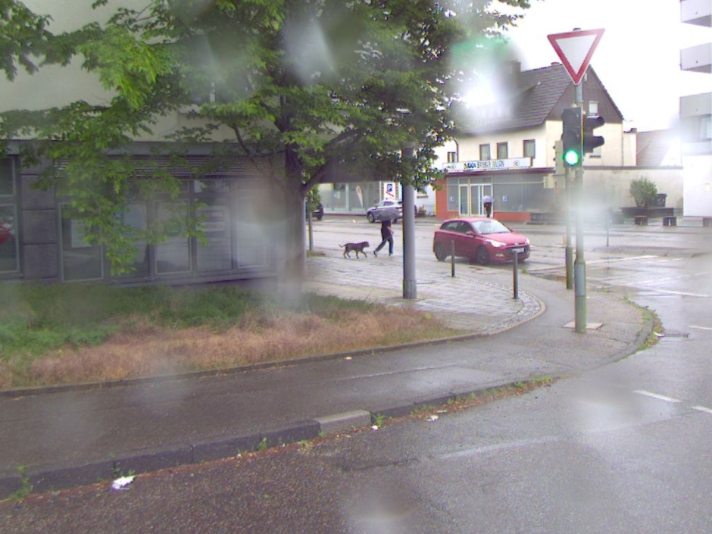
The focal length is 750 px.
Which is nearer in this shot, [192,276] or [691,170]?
[192,276]

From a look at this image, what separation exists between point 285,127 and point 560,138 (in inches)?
155

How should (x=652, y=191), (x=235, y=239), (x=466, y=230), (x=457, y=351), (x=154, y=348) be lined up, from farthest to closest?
(x=652, y=191), (x=466, y=230), (x=235, y=239), (x=457, y=351), (x=154, y=348)

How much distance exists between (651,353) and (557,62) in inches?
163

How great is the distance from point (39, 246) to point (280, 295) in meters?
4.15

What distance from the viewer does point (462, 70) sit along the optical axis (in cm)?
958

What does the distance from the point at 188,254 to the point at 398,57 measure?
523cm

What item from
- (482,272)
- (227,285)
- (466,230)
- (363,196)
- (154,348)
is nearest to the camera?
(154,348)

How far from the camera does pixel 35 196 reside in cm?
1132

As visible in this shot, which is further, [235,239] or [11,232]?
[235,239]

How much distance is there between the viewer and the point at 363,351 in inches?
320

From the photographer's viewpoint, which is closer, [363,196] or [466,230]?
[466,230]

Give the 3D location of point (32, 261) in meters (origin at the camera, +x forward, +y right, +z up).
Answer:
(11.33, -4.84, 0.08)

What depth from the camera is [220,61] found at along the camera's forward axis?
7.26m

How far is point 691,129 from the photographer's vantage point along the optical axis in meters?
43.4

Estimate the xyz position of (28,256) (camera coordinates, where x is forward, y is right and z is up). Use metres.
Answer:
(11.29, -4.90, 0.16)

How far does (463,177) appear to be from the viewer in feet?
178

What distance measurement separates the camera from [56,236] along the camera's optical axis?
38.0 ft

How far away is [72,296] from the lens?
9155 mm

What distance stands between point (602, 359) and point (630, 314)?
356cm

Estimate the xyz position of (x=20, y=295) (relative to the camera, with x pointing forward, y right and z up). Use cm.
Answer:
(960, -425, -34)

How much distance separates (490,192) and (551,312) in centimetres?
3729

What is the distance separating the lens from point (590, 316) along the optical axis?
458 inches
